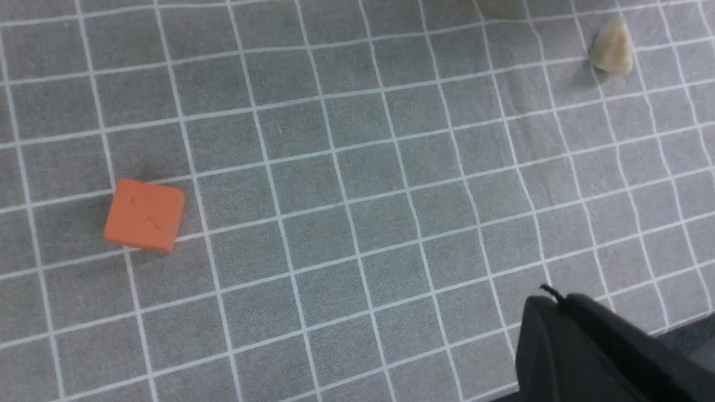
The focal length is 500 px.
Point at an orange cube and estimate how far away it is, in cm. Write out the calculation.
Location: (147, 204)
Edges: (137, 247), (152, 185)
Size in pixels = sqrt((152 - 137)^2 + (247 - 185)^2) = 64 px
Actual size: about 3.7 cm
Depth = focal length * actual size / size in pixels = 500 * 3.7 / 64 = 28.9 cm
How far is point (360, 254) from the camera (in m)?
0.355
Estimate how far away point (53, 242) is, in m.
0.304
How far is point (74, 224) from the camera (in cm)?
30.9
